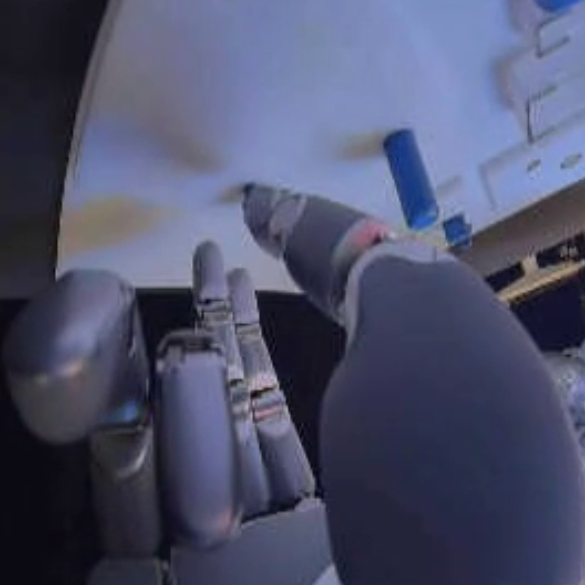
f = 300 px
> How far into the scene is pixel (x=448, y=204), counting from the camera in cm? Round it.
Approx. 22 cm.
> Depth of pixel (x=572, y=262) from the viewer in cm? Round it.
Approx. 102 cm.
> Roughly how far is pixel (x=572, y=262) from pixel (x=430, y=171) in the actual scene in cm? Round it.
Approx. 150 cm.
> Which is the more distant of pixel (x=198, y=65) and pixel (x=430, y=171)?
Pixel (x=430, y=171).
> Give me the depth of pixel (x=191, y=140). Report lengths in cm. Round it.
Approx. 11 cm.
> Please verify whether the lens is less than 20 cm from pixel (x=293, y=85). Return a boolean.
True
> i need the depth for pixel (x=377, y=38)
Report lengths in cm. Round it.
Approx. 9 cm.
